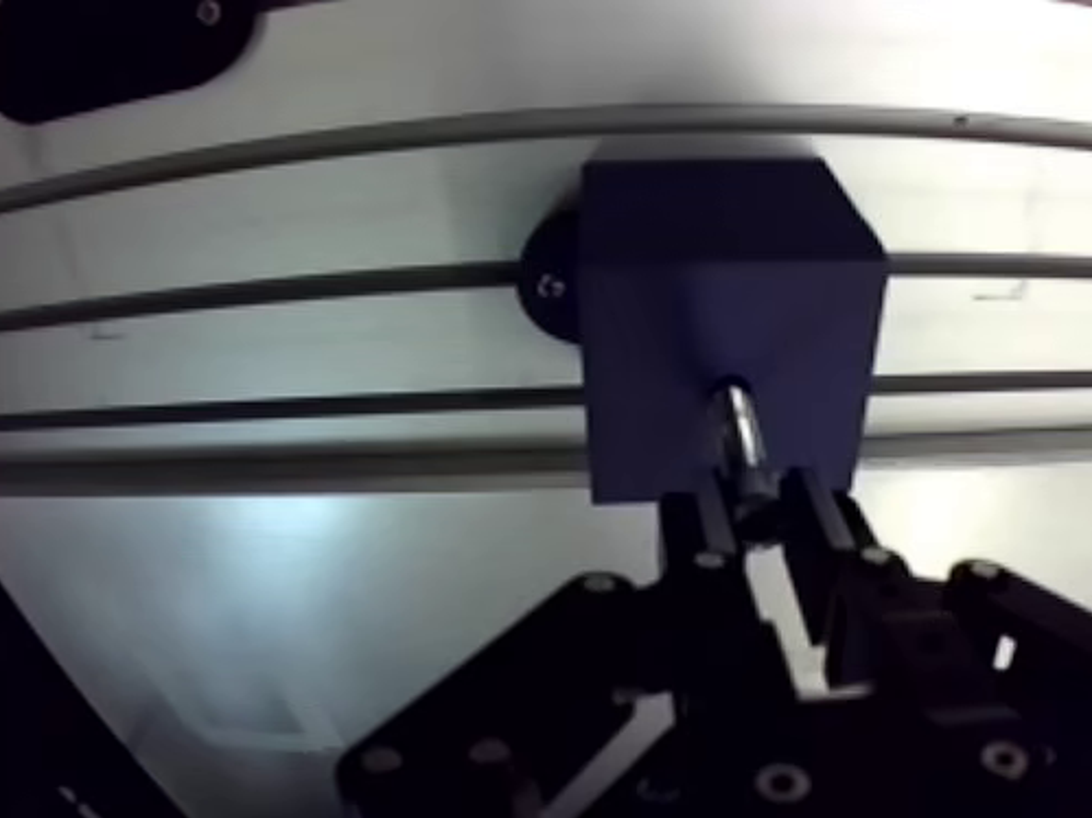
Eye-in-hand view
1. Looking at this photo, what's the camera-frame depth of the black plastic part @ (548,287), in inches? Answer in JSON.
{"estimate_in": 10.2}
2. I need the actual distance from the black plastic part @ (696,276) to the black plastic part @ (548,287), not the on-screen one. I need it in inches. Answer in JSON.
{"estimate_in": 3.1}
